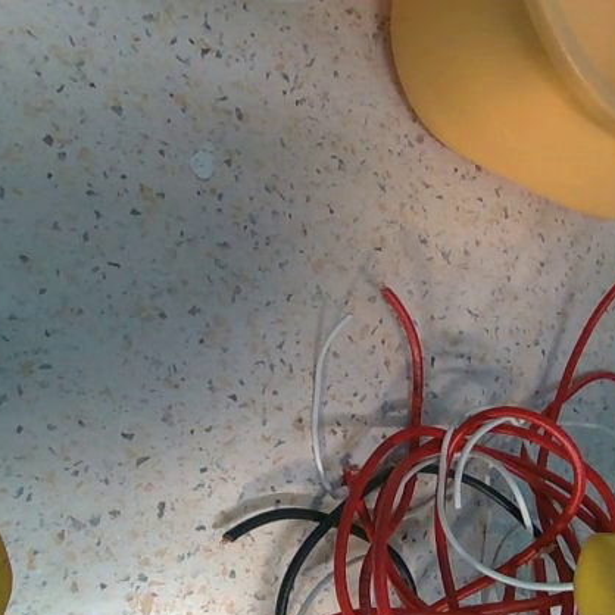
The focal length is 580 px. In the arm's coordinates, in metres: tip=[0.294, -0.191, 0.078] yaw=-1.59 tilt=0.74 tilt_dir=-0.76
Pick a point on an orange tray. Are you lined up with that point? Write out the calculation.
Orange tray: pixel (502, 103)
Spot straight below the gripper: (158, 491)
Gap right in the picture ≈ 0.084 m
Gap up in the picture ≈ 0.108 m
Picture right, in the arm's axes = (cos(yaw), sin(yaw)) = (cos(-1.59), sin(-1.59)) = (-0.019, -1.000)
Picture up, in the arm's axes = (-sin(yaw), cos(yaw)) = (1.000, -0.019)
Move = gap right · picture right + gap up · picture up = 0.084 · (-0.019, -1.000) + 0.108 · (1.000, -0.019) = (0.106, -0.086) m
Goal = tip + move = (0.294, -0.191) + (0.106, -0.086) = (0.400, -0.277) m
Length of the move = √(0.106² + (-0.086)²) = 0.136 m
Lined up (within 0.02 m)? 0.136 ≥ 0.02, so no
